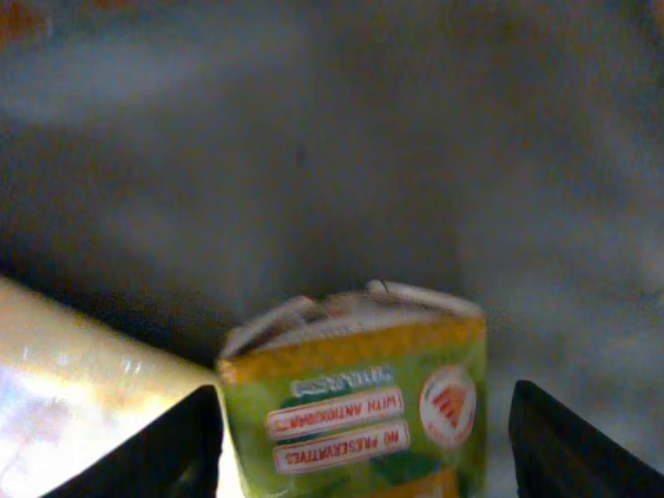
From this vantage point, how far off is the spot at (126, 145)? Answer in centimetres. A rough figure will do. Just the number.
13
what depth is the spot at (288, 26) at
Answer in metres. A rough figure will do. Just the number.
0.12
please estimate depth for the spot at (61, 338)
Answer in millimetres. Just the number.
112
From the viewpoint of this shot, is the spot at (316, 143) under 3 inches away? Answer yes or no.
no
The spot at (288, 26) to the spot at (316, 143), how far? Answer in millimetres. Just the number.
32
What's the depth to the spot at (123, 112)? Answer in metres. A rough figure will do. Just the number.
0.12
